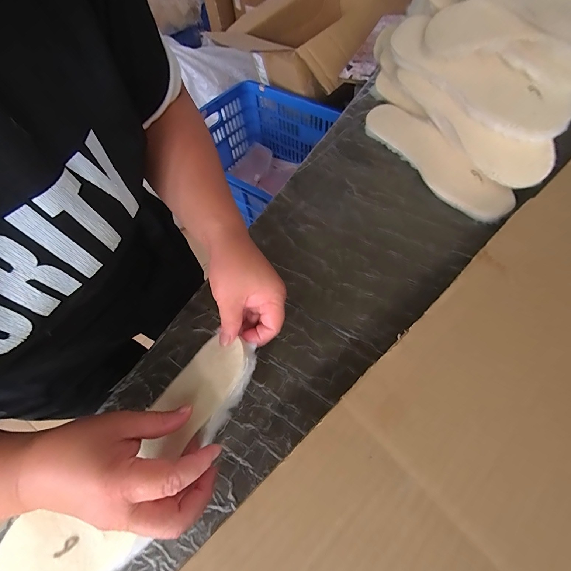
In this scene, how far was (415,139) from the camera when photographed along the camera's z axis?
0.487m

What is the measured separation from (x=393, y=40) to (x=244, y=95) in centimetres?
73.1

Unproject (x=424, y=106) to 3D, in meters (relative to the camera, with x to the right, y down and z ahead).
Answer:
(0.226, -0.293, 0.469)

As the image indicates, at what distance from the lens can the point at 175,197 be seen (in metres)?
0.308

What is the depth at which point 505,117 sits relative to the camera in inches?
14.69

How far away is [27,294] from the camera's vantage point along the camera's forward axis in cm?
20.2

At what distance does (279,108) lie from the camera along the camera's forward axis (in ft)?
3.301

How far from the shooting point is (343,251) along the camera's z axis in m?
0.399

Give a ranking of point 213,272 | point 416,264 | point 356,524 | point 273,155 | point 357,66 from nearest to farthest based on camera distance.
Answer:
point 356,524, point 213,272, point 416,264, point 357,66, point 273,155

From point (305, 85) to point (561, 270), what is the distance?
0.938 metres

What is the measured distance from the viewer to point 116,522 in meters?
0.188

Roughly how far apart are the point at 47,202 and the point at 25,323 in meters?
0.093

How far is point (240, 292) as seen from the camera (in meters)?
0.278

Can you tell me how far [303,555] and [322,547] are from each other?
1.3 centimetres

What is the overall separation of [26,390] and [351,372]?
451 millimetres

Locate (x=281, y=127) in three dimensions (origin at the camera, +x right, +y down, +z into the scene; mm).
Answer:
(-14, -582, 1055)

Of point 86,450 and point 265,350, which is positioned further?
point 265,350

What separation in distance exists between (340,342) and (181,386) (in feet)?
0.593

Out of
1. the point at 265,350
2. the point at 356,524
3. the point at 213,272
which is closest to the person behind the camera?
the point at 356,524

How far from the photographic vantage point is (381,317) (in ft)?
1.151

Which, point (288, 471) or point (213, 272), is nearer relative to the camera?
point (288, 471)

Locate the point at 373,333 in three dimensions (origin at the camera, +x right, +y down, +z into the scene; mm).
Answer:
(105, 57, 343)

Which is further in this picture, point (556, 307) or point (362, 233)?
point (362, 233)
